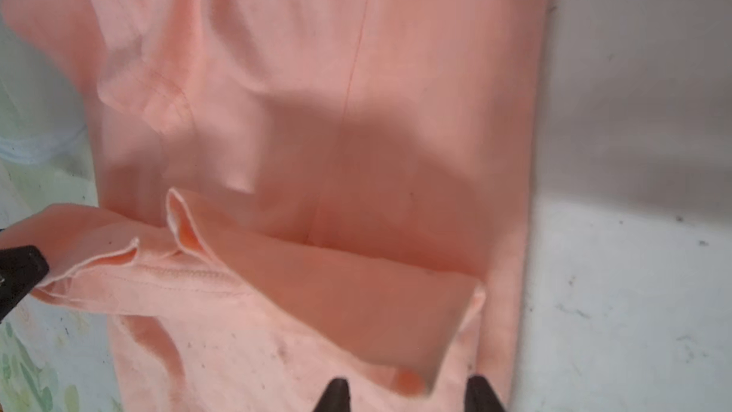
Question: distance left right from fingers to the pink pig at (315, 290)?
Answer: I'd need a view that shows the pink pig, and this one doesn't.

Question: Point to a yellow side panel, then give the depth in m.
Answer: I don't see a yellow side panel.

